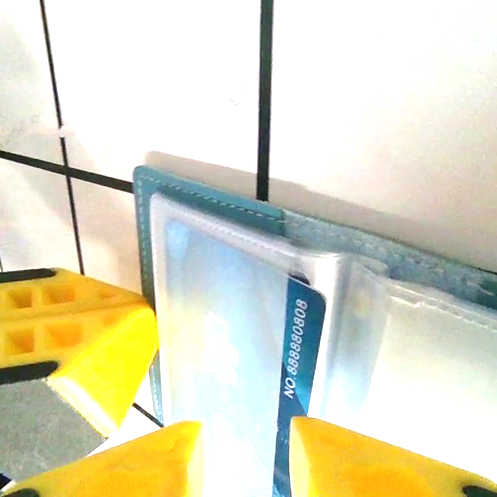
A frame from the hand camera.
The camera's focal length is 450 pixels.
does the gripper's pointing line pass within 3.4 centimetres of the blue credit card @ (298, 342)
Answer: Yep
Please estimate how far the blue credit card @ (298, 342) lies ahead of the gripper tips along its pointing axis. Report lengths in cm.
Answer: 1.5 centimetres
